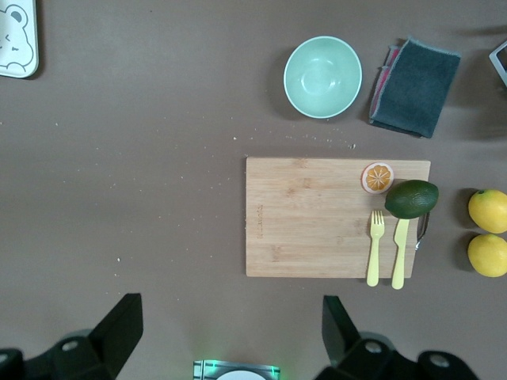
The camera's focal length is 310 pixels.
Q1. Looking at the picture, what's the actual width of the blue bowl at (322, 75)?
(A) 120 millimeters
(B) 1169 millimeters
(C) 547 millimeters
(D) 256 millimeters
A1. (A)

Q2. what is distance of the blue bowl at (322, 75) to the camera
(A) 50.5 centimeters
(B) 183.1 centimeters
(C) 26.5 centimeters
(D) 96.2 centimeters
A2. (A)

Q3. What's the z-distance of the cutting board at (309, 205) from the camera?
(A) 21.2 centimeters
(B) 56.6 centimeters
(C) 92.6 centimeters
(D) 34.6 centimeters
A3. (B)

